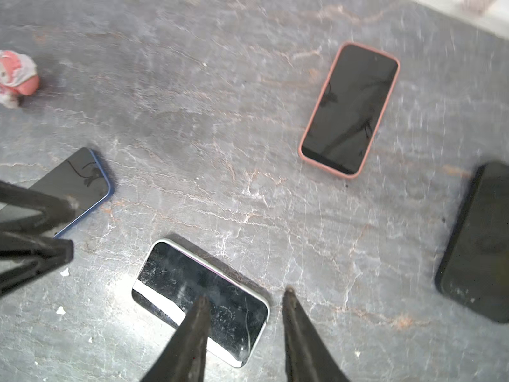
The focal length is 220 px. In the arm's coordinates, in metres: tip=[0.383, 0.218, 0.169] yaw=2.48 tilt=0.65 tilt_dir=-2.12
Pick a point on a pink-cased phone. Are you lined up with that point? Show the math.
Pink-cased phone: at (348, 110)
Spot straight below the gripper: (253, 255)
Error right in the picture ≈ 0.114 m
Error up in the picture ≈ 0.155 m
Picture right, in the arm's axes = (cos(yaw), sin(yaw)) = (cos(2.48), sin(2.48)) = (-0.789, 0.614)
Picture up, in the arm's axes = (-sin(yaw), cos(yaw)) = (-0.614, -0.789)
Move = error right × picture right + error up × picture up = 0.114 × (-0.789, 0.614) + 0.155 × (-0.614, -0.789) = (-0.185, -0.052) m
Target = tip + move = (0.383, 0.218) + (-0.185, -0.052) = (0.198, 0.166) m
Distance to move = √((-0.185)² + (-0.052)²) = 0.192 m
Lined up (within 0.02 m)? 0.192 ≥ 0.02, so no
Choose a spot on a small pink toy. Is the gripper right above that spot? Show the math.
Small pink toy: at (12, 77)
Spot straight below the gripper: (253, 255)
Error right in the picture ≈ -0.290 m
Error up in the picture ≈ 0.199 m
Picture right, in the arm's axes = (cos(yaw), sin(yaw)) = (cos(2.48), sin(2.48)) = (-0.789, 0.614)
Picture up, in the arm's axes = (-sin(yaw), cos(yaw)) = (-0.614, -0.789)
Move = error right × picture right + error up × picture up = -0.290 × (-0.789, 0.614) + 0.199 × (-0.614, -0.789) = (0.107, -0.335) m
Target = tip + move = (0.383, 0.218) + (0.107, -0.335) = (0.490, -0.117) m
Distance to move = √(0.107² + (-0.335)²) = 0.352 m
Lined up (within 0.02 m)? 0.352 ≥ 0.02, so no
